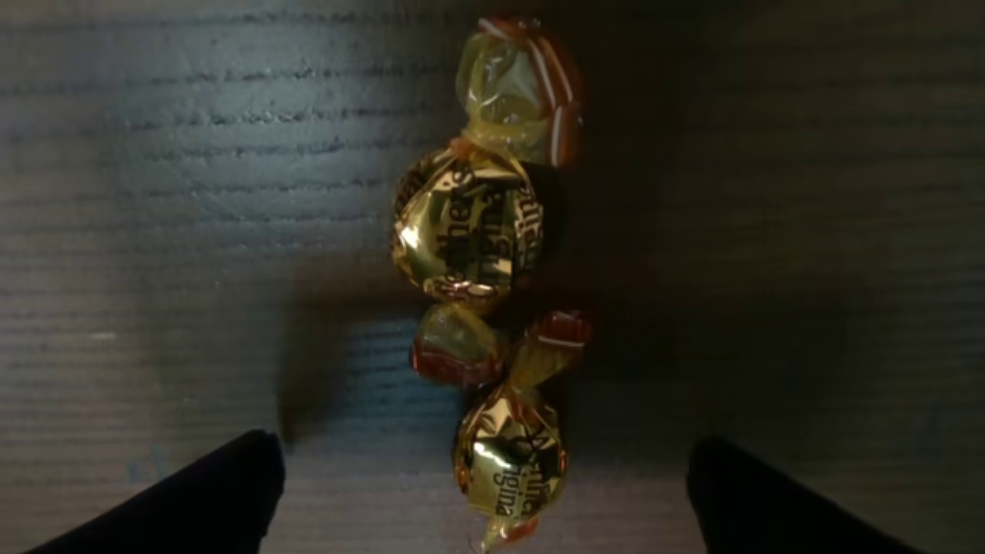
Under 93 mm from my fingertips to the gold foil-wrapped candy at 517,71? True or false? true
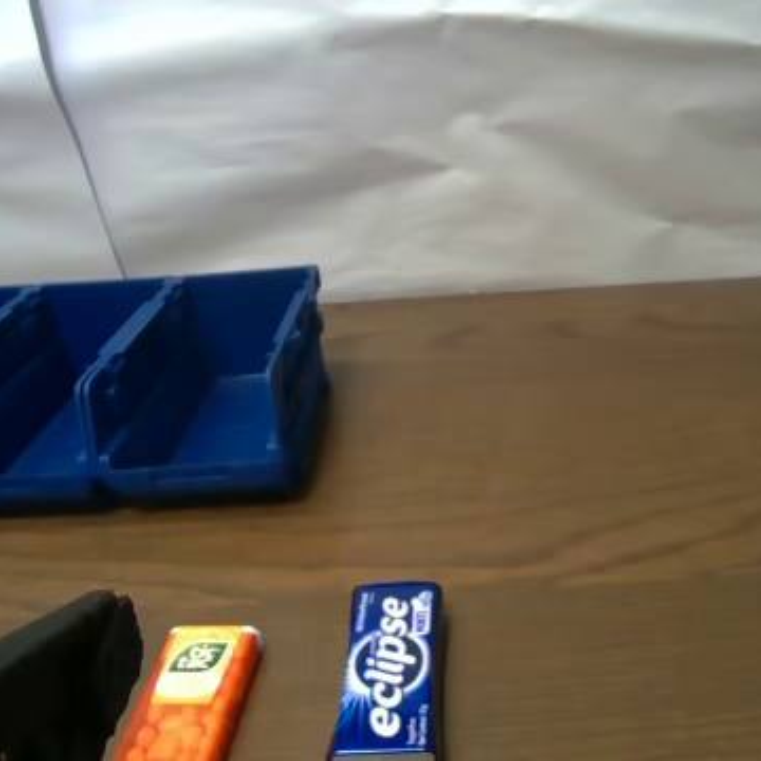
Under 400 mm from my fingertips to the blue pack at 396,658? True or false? true
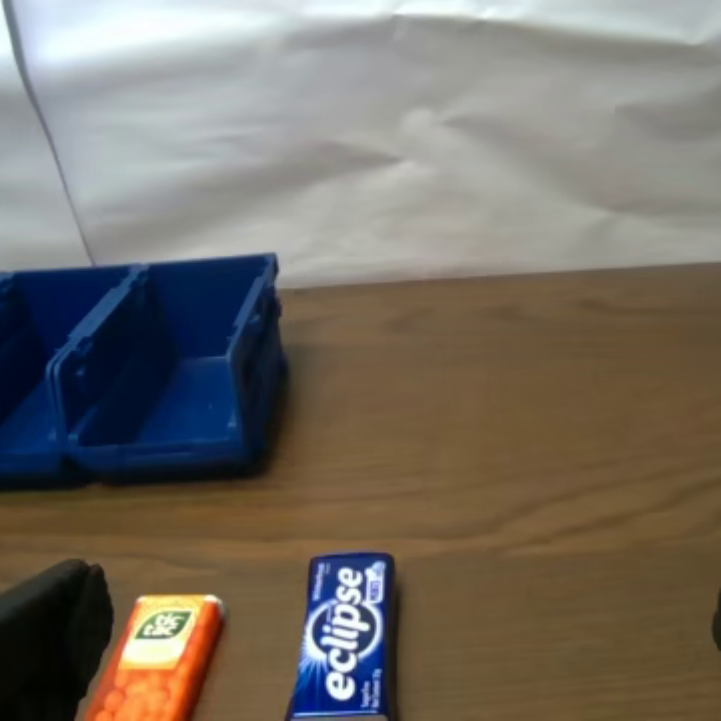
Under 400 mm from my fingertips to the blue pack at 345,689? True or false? true
